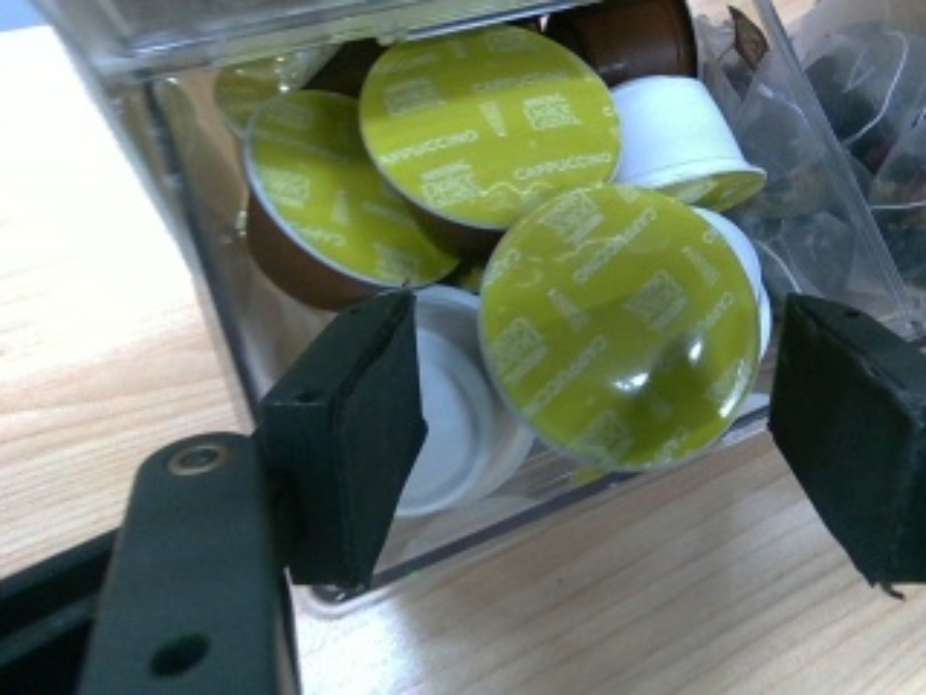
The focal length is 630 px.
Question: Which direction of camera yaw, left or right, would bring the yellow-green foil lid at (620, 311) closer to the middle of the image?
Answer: Right.

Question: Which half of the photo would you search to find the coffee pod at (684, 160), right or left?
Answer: Right.

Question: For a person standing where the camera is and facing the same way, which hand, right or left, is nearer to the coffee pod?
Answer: Right.

